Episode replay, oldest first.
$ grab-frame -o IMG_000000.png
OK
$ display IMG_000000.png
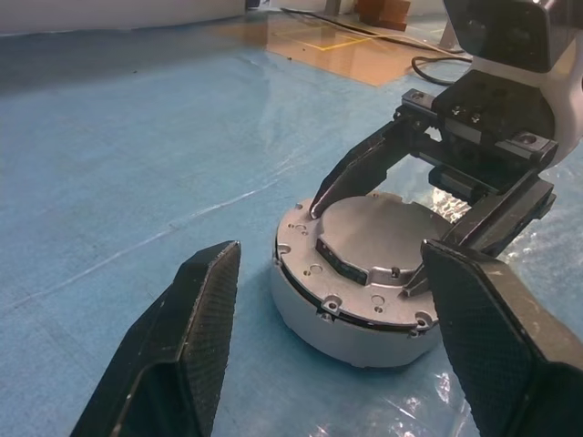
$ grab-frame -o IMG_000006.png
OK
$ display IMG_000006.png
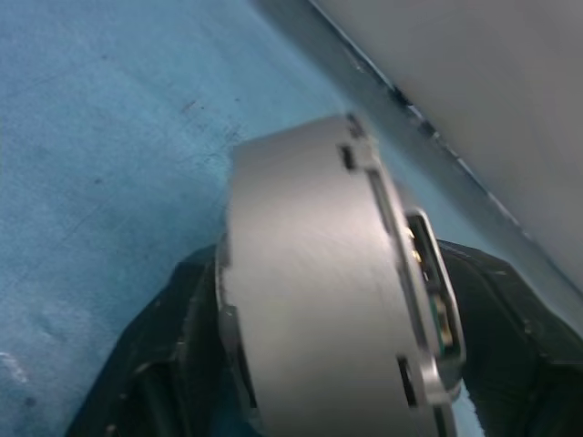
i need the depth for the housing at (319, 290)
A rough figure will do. about 6 cm
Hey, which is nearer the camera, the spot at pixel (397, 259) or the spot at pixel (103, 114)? the spot at pixel (397, 259)
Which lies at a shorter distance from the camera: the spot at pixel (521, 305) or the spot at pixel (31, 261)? the spot at pixel (521, 305)
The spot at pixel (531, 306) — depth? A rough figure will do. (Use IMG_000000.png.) about 7 cm
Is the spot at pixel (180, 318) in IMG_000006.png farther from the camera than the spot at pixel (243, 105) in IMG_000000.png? no
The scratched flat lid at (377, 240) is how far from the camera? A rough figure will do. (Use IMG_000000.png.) about 17 cm
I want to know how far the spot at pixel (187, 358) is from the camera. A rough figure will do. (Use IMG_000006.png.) about 6 cm
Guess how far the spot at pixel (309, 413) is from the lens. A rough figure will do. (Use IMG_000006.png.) about 6 cm
